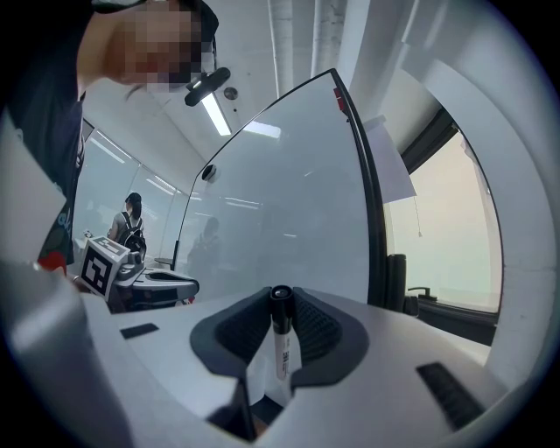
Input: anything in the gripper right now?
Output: Yes, a marker pen with a black cap.
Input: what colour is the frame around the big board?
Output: The board's frame is black.
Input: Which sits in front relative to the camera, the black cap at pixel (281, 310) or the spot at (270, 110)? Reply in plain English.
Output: Weighing the black cap at pixel (281, 310) against the spot at (270, 110) for camera distance, the nearer is the black cap at pixel (281, 310).
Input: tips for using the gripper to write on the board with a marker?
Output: Uncap it first, grip the barrel firmly, press lightly.
